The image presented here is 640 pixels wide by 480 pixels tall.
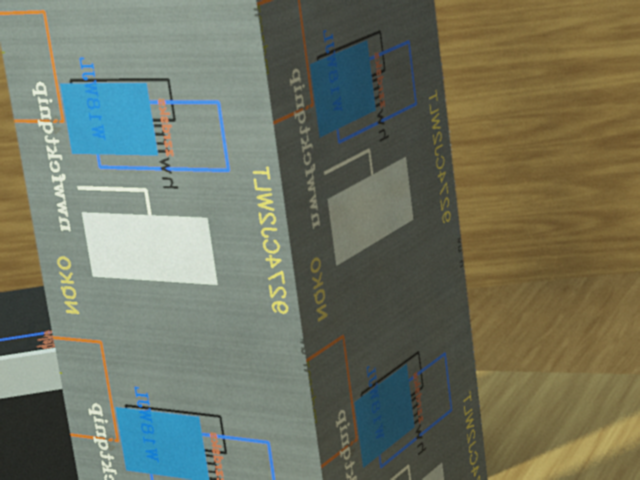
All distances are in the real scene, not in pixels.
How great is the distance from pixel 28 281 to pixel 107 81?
3038mm

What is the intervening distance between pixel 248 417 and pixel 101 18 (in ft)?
0.308

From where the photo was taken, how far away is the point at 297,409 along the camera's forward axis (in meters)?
0.394

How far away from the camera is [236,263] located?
0.391 metres

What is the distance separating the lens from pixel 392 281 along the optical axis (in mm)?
419

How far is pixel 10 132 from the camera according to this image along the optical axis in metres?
3.307

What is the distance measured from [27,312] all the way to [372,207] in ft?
0.564

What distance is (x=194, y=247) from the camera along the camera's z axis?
15.57 inches

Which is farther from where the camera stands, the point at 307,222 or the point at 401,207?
the point at 401,207

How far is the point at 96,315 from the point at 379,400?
6.9 centimetres

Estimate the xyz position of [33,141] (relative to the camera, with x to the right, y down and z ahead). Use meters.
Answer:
(-0.066, -0.023, 0.411)

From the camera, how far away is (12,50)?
0.406m

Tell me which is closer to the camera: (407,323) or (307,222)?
(307,222)

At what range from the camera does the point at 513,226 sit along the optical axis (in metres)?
3.273

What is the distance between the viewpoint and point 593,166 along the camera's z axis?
3228mm

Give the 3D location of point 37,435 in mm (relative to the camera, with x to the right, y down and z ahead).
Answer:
(-81, 56, 515)

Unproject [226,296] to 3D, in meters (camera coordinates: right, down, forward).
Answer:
(-0.021, 0.012, 0.395)

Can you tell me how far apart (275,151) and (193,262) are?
0.120 feet

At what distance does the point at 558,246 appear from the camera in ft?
10.751

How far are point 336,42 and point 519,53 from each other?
9.267ft
